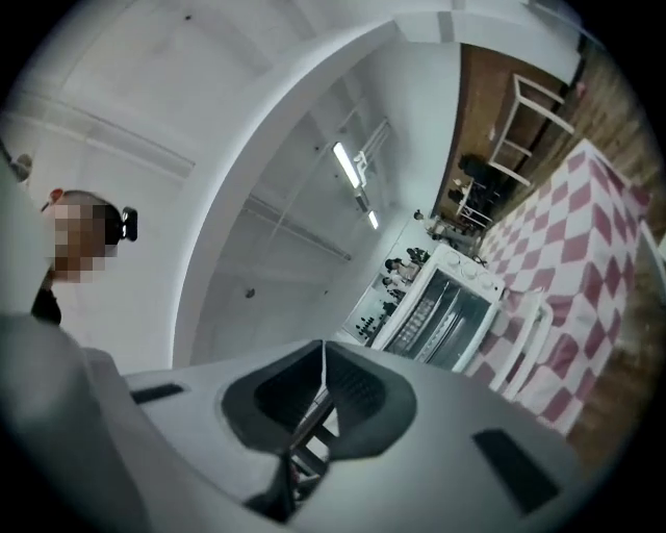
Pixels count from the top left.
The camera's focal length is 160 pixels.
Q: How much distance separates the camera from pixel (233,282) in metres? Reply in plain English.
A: It's 2.59 m away.
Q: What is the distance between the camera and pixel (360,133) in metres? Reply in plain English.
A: Roughly 2.63 m.
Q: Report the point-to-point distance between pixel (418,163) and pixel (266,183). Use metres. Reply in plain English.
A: Looks like 3.35 m.
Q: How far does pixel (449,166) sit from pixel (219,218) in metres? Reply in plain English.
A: The distance is about 4.09 m.
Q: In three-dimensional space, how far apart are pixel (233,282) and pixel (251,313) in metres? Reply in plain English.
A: Around 1.08 m, point to point.
